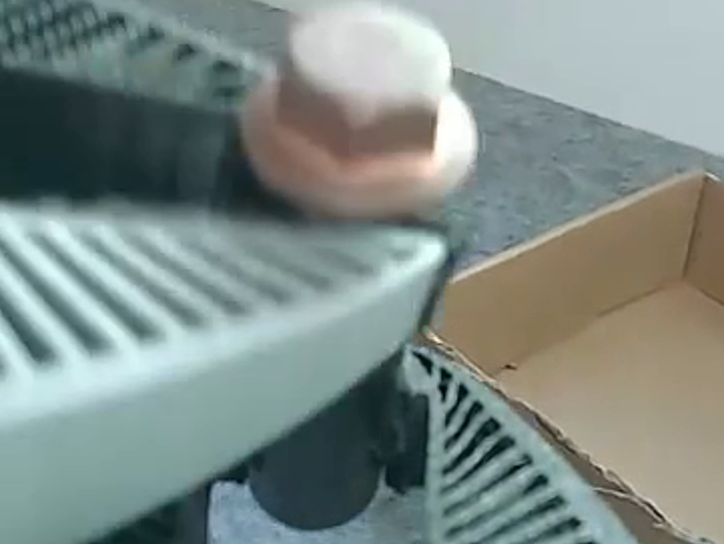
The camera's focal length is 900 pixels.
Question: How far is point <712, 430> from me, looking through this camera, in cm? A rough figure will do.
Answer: 31

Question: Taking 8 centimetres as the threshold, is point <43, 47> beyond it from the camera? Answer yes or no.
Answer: Yes

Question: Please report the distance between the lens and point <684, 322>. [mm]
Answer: 353

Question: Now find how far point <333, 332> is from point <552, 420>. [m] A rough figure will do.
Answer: 0.24

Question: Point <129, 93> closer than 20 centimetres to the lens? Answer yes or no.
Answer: Yes

